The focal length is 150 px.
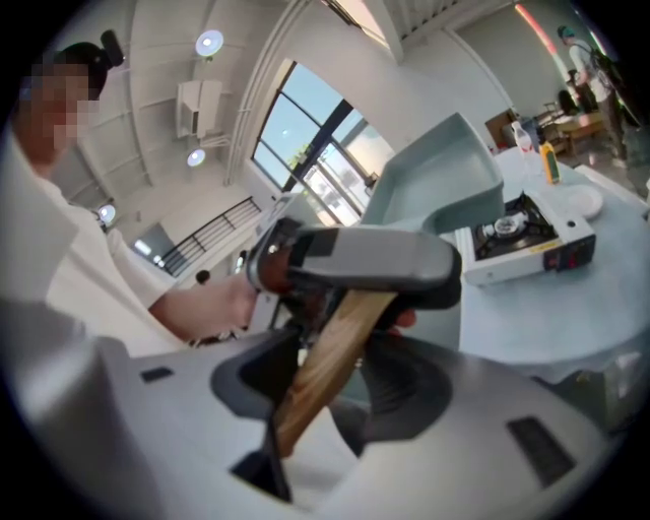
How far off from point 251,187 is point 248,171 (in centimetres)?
64.0

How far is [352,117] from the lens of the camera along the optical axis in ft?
8.82

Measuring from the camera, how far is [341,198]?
4.20 meters

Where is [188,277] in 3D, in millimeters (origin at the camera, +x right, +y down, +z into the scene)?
(-4466, 686, 3798)

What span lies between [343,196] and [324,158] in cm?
115.2

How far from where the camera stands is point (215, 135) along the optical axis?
12.111ft

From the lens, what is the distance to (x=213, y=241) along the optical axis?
4.51 metres

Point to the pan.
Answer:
(436, 187)

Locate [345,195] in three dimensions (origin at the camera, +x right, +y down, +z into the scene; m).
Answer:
(0.451, -1.693, 4.083)

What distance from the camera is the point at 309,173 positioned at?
163.71 inches

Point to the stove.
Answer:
(523, 239)

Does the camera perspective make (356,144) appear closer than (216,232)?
Yes

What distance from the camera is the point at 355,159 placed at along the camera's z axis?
10.917ft

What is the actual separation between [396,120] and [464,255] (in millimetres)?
3181

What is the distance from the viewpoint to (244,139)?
3924 mm

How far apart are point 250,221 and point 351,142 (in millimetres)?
4198

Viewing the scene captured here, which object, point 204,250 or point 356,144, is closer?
point 356,144

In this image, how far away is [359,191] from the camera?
381.5cm
